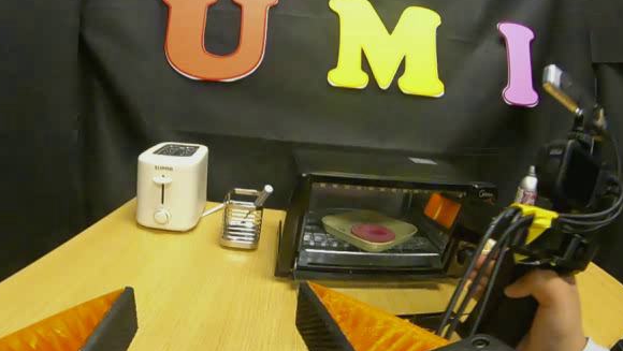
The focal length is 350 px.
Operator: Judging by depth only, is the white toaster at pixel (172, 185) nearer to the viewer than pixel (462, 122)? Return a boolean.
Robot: True
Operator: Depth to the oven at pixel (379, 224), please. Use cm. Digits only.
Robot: 62.8
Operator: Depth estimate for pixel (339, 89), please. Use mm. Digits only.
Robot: 849
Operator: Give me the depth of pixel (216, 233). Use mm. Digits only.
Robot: 627
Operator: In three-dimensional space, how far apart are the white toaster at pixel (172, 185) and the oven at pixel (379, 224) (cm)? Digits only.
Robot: 38.7
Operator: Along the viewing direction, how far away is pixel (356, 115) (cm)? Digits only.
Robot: 86.2
